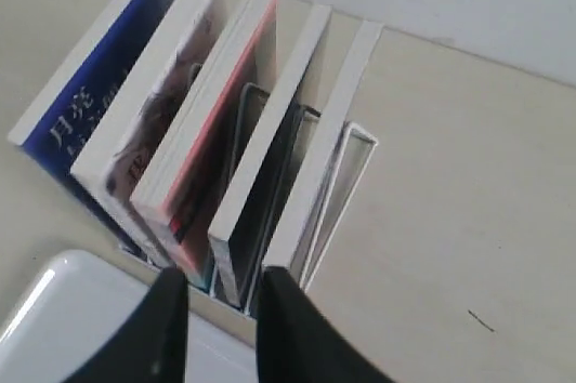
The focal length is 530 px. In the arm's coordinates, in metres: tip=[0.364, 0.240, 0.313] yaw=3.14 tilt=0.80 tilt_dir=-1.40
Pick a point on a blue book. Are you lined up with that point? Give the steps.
Blue book: at (94, 90)
Spot straight below the gripper: (292, 378)
Error right in the picture: about -0.090 m
Error up in the picture: about 0.134 m
Picture right, in the arm's axes = (cos(yaw), sin(yaw)) = (cos(3.14), sin(3.14)) = (-1.000, 0.002)
Picture up, in the arm's axes = (-sin(yaw), cos(yaw)) = (-0.002, -1.000)
Move = error right * picture right + error up * picture up = -0.090 * (-1.000, 0.002) + 0.134 * (-0.002, -1.000) = (0.090, -0.134) m
Goal = tip + move = (0.364, 0.240) + (0.090, -0.134) = (0.454, 0.106) m
Distance to move = sqrt(0.090^2 + (-0.134)^2) = 0.161 m
Lined up (within 0.02 m)? 0.161 >= 0.02, so no
